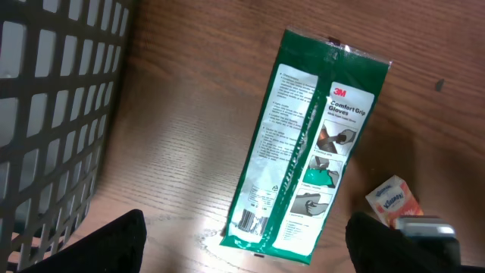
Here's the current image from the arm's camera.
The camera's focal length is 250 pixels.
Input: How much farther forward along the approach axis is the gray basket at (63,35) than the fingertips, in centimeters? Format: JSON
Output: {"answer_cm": 8.8}
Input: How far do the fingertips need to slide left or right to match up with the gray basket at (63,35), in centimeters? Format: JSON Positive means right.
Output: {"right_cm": -10.9}
